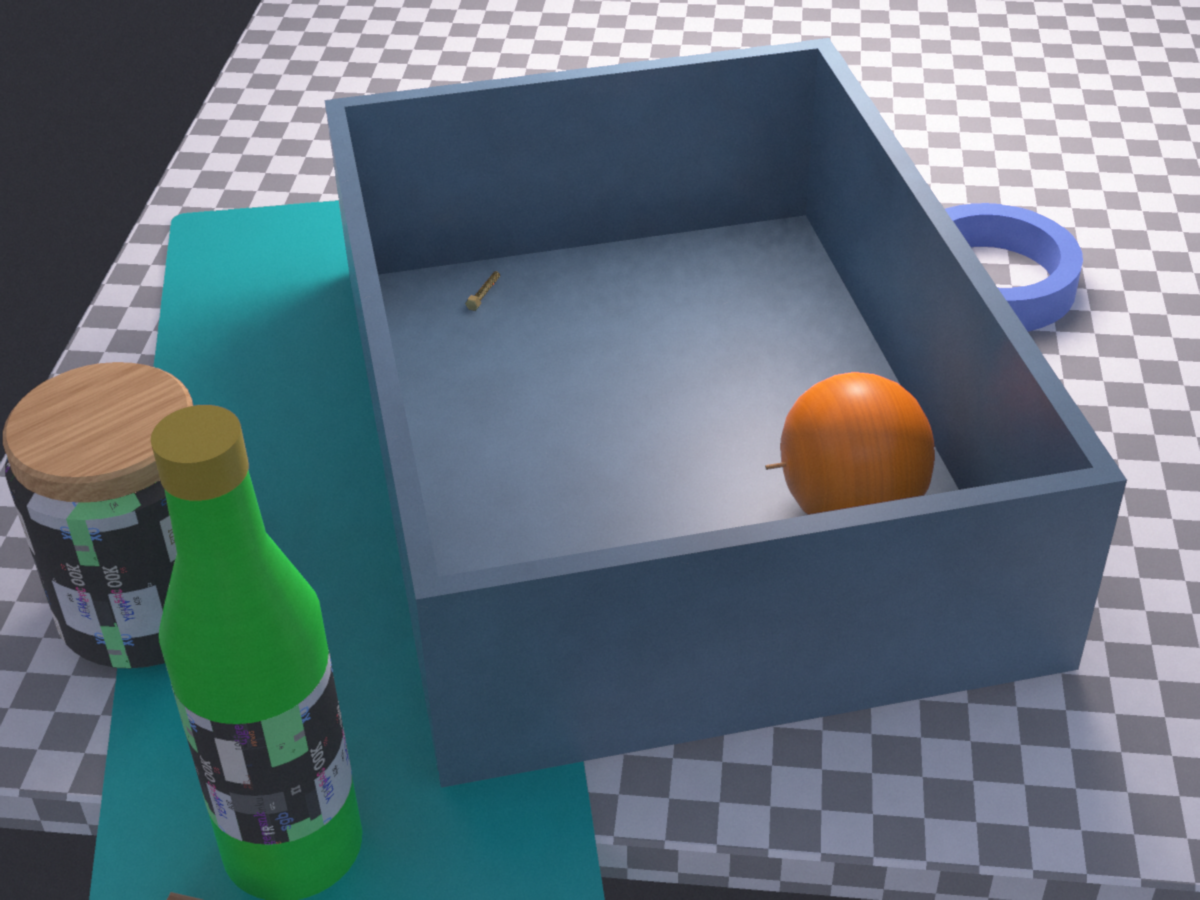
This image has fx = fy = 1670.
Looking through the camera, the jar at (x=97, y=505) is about 0.721 m away.
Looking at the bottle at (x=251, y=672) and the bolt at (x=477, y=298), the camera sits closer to the bottle.
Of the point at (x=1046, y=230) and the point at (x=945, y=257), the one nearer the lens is the point at (x=945, y=257).
